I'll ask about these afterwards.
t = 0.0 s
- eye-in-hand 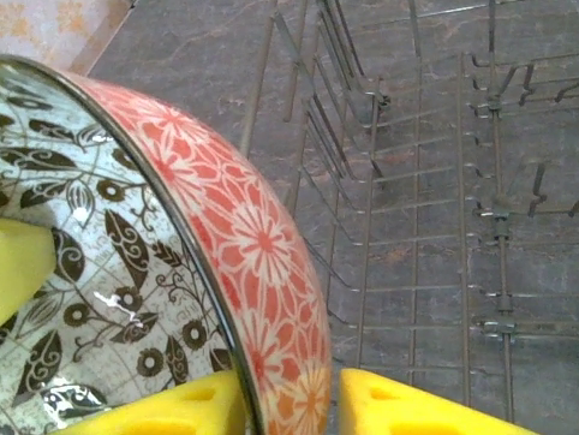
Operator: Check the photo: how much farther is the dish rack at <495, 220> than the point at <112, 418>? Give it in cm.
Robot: about 32.1 cm
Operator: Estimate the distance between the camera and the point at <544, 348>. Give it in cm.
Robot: about 33.9 cm
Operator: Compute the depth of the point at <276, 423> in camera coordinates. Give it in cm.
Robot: about 7.5 cm
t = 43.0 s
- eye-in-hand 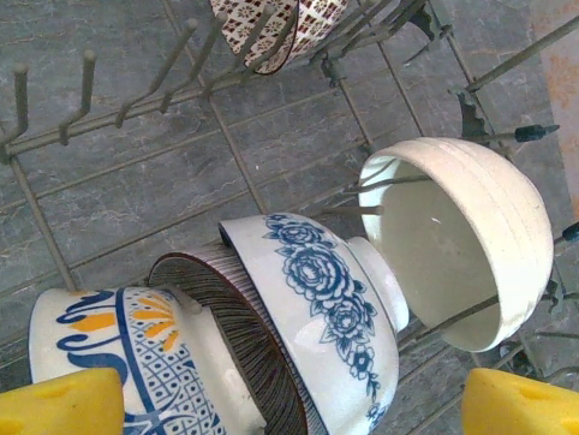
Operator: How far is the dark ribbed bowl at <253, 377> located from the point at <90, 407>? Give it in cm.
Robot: about 10.7 cm
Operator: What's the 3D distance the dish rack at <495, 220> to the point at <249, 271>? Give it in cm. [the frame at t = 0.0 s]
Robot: about 36.2 cm
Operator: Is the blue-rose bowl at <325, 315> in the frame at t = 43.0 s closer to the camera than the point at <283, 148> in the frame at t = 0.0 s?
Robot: yes
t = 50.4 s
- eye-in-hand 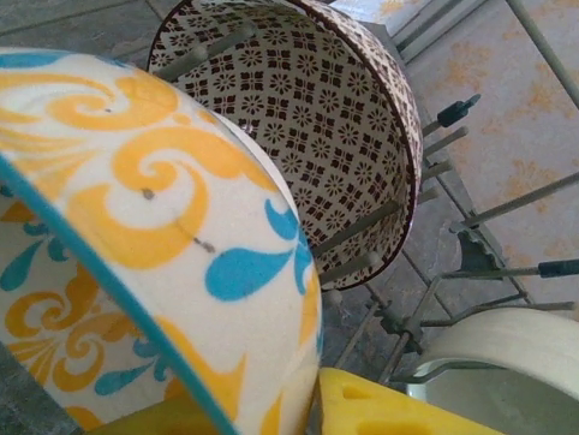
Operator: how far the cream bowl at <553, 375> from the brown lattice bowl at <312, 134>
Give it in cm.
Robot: about 13.7 cm
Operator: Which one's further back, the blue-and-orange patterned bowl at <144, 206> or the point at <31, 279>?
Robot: the point at <31, 279>
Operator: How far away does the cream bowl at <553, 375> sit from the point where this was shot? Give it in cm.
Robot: about 17.8 cm
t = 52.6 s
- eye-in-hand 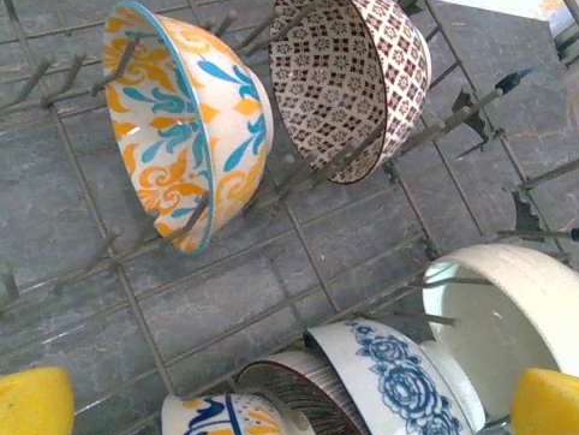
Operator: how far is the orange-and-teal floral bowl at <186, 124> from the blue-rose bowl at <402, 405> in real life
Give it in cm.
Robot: about 19.1 cm
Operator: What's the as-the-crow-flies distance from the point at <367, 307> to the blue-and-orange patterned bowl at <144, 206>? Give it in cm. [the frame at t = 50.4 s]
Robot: about 25.2 cm
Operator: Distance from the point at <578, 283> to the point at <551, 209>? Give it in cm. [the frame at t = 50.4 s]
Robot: about 7.6 cm
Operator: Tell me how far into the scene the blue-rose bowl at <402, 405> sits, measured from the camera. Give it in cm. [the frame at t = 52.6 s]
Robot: about 18.9 cm
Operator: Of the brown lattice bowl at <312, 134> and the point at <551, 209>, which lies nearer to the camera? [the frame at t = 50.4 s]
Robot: the brown lattice bowl at <312, 134>
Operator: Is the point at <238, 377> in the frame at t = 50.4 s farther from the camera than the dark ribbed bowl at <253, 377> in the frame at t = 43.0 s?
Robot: no
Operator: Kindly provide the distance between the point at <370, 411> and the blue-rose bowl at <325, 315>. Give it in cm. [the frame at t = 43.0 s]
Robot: about 4.3 cm
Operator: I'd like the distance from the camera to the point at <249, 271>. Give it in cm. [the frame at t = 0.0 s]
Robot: about 7.7 cm
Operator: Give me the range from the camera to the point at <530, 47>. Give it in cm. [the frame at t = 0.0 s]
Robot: about 45.4 cm
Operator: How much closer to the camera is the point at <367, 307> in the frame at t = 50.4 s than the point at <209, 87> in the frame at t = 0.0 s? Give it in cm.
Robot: 30.1 cm
